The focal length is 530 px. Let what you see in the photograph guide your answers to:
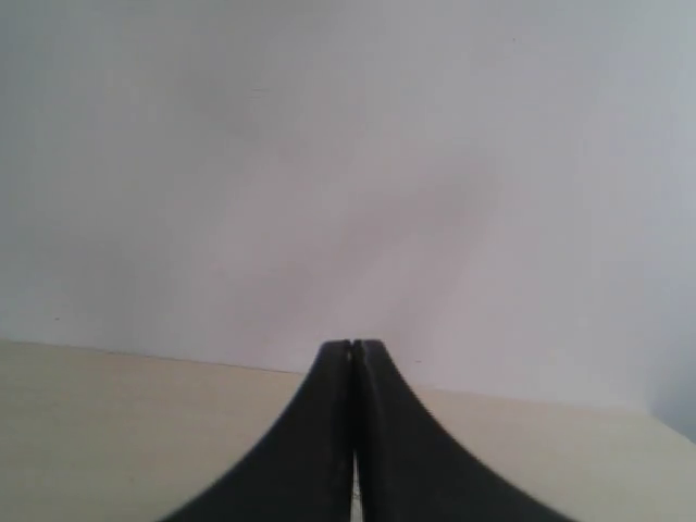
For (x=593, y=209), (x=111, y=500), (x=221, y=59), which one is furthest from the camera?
(x=593, y=209)

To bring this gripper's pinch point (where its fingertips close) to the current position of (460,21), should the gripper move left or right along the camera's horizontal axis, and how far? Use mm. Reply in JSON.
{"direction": "right", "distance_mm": 146}

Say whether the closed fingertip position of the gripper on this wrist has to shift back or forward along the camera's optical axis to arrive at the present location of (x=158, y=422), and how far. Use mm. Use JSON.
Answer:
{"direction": "forward", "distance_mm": 444}

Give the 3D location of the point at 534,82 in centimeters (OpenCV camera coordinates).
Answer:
(26.6, -21.8, 76.2)

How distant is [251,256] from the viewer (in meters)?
0.690

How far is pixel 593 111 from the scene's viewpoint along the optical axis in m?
0.812

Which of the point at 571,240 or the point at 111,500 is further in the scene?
the point at 571,240

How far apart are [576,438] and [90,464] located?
698mm

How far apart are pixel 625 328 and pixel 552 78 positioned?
19.22 inches

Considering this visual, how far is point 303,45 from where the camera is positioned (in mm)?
637

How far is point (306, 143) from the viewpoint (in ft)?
2.202

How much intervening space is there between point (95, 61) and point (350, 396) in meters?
0.583

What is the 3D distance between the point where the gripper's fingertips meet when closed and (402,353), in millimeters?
719

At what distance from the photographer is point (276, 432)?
8.0 cm

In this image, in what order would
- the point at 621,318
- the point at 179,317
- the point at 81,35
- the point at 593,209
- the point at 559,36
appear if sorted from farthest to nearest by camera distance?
the point at 621,318 → the point at 593,209 → the point at 559,36 → the point at 179,317 → the point at 81,35

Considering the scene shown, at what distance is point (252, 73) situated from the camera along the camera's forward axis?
2.054 feet

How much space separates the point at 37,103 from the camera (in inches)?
22.17

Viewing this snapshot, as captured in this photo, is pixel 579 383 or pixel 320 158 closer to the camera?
pixel 320 158

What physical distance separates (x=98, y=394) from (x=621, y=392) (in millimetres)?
908

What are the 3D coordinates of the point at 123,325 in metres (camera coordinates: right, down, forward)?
(-0.273, 0.109, 0.660)

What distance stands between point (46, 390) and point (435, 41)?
607mm

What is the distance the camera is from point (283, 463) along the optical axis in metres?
0.071

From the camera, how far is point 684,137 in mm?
891

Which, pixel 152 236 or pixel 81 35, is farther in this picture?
pixel 152 236

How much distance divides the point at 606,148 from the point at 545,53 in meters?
0.193

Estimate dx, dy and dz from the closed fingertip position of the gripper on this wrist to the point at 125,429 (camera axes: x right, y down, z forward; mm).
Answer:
(-222, 160, 419)

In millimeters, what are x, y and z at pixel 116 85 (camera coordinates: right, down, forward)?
(-247, -163, 582)
